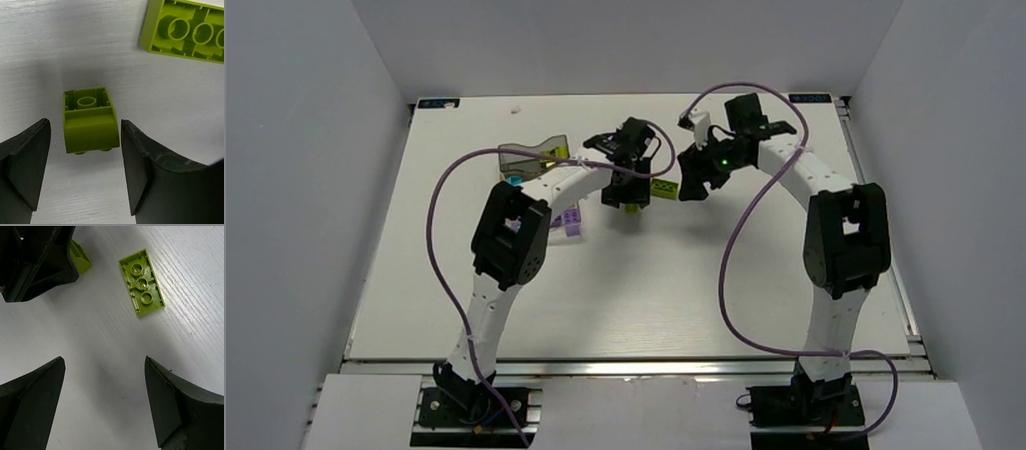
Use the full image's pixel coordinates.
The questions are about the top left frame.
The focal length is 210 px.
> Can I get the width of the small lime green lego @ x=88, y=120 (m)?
0.032 meters.
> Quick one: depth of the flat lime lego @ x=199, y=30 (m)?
0.131 meters.
